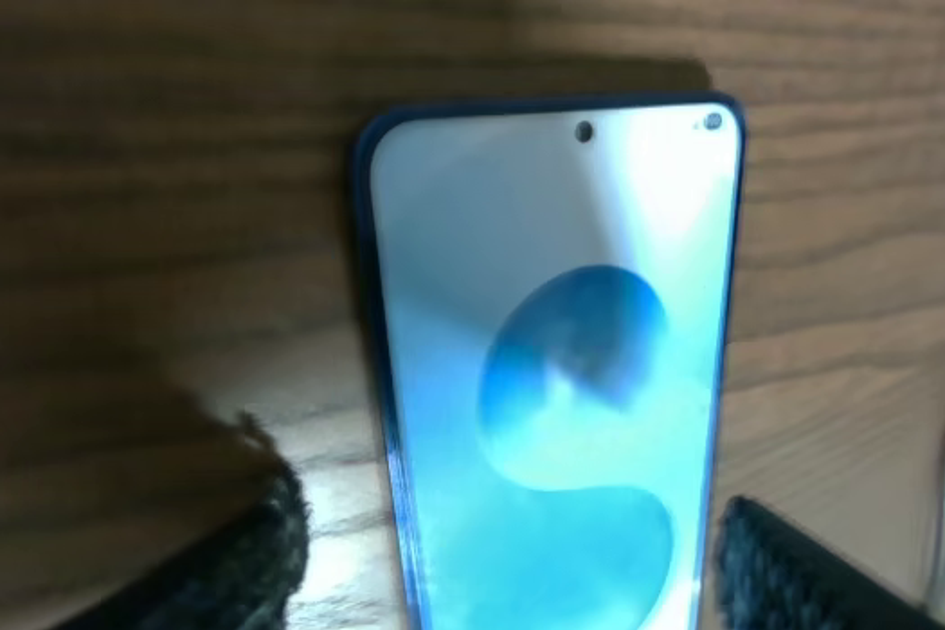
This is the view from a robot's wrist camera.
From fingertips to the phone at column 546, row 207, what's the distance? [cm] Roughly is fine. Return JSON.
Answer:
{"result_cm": 5}
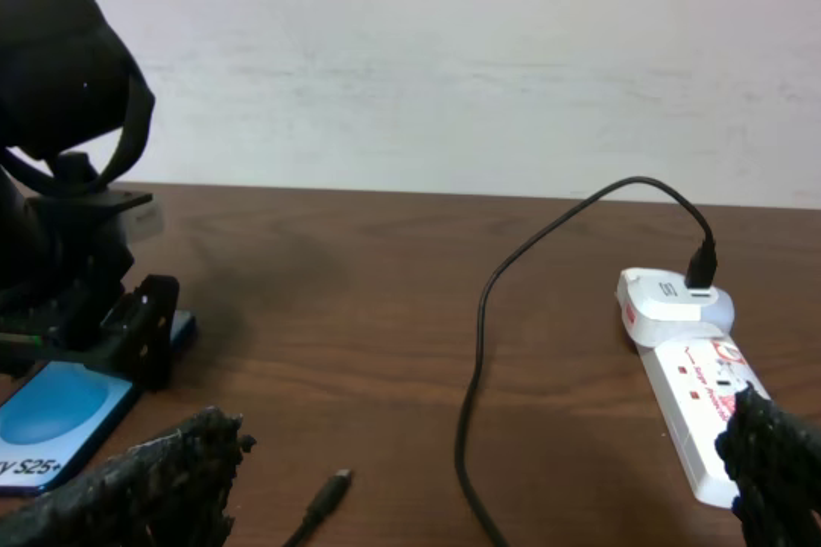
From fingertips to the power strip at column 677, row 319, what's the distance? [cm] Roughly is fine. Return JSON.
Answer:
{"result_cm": 27}
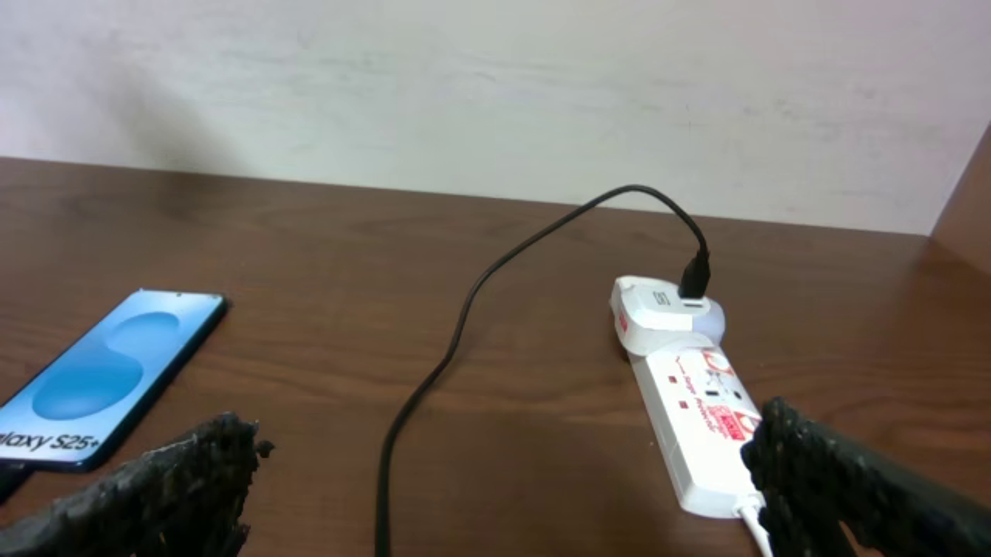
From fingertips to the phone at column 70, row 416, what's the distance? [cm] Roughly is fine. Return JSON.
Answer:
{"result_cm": 30}
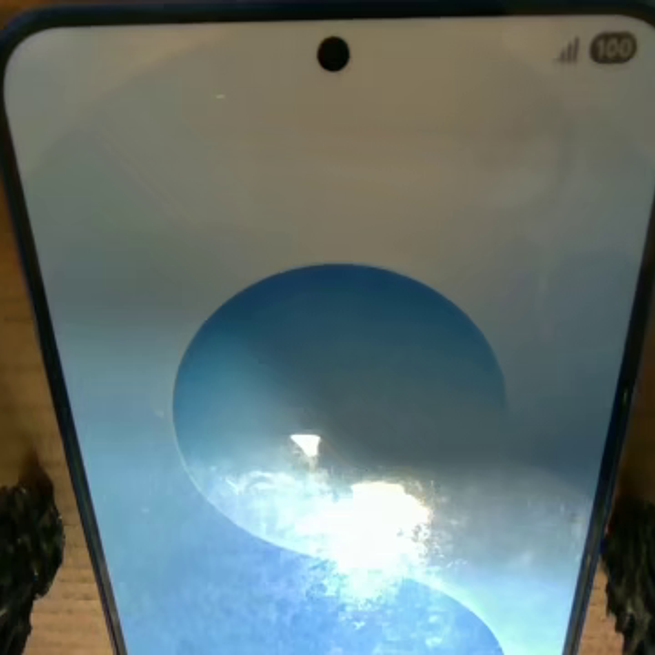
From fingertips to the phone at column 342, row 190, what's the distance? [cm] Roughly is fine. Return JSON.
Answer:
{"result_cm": 6}
